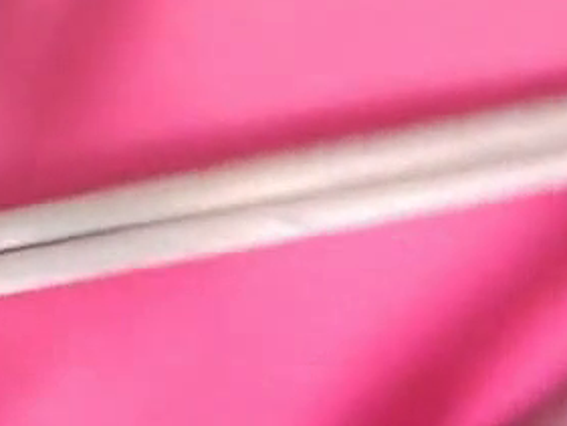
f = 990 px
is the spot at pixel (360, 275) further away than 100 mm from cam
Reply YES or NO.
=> YES.
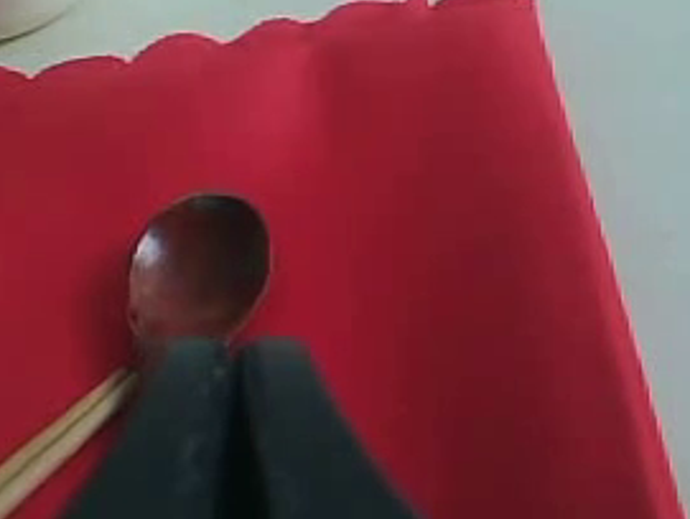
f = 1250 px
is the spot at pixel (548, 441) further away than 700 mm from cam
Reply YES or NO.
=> NO.
